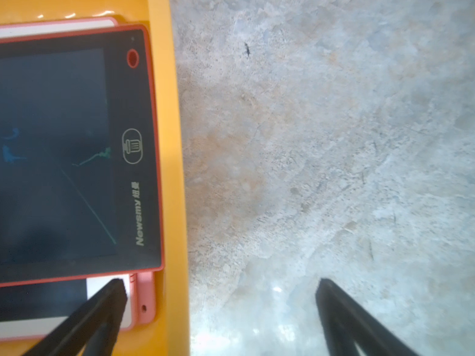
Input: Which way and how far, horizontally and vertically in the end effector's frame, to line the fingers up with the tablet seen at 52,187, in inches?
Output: left 3.7 inches, up 1.3 inches
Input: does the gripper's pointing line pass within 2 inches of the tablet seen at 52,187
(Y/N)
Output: N
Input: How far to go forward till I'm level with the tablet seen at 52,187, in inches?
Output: 1.2 inches
